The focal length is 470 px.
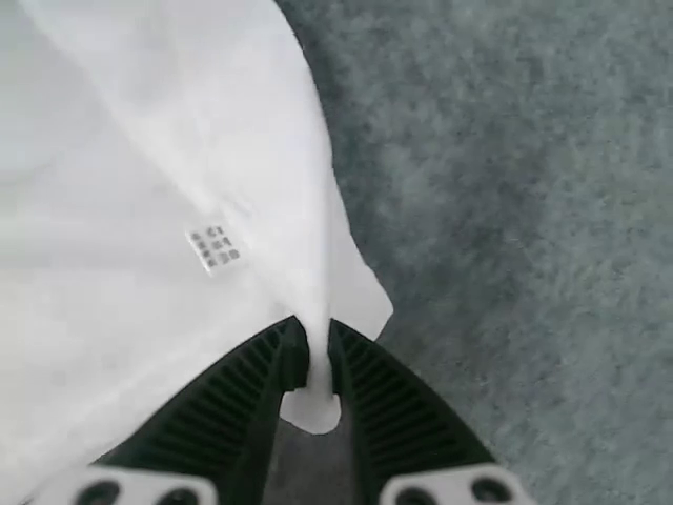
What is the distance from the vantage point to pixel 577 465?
0.272m

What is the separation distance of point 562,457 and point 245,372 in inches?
9.12

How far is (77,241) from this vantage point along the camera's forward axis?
0.495 ft

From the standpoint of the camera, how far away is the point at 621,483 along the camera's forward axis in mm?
290

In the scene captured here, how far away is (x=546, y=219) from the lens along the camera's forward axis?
22.0 cm

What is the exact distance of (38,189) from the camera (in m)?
0.148

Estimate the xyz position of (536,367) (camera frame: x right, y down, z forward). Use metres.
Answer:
(0.096, 0.058, 0.242)

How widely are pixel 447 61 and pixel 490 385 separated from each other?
15.2cm

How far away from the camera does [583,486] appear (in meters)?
0.278

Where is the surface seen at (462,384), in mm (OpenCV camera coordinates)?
(55, 63, 228)

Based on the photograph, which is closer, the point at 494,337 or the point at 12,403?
the point at 12,403

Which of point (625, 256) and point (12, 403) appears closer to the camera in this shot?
point (12, 403)

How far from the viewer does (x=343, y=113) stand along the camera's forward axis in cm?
17.7

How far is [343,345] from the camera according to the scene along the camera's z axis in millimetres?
118

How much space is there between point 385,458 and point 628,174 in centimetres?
20.8

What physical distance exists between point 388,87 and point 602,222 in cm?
12.8

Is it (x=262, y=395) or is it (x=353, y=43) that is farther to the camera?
(x=353, y=43)
